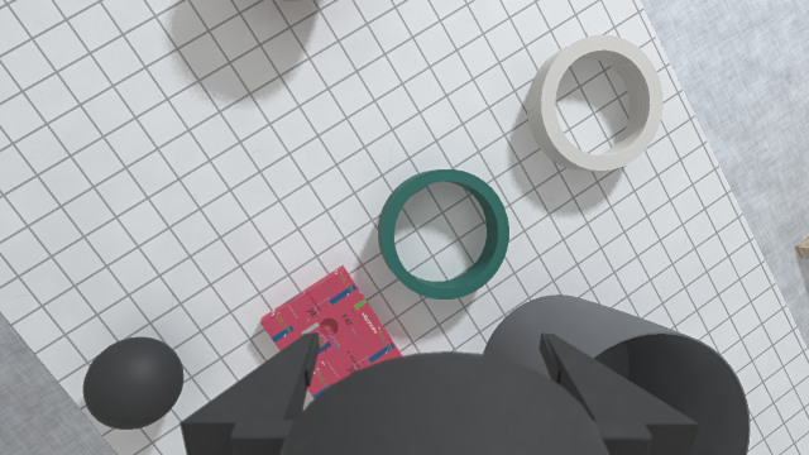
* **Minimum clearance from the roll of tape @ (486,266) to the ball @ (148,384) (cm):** 15.0 centimeters
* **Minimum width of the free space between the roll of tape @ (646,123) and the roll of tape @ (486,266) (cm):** 5.5 centimeters
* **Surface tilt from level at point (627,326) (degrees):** 89 deg
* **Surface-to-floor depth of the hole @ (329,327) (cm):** 0.4 centimeters
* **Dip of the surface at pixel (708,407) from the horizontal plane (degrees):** 88 deg
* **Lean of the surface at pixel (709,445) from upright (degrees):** 1 deg
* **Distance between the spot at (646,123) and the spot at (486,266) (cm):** 16.2 centimeters
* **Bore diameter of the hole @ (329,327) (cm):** 1.3 centimeters
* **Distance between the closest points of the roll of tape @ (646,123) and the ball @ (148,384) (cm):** 29.5 centimeters
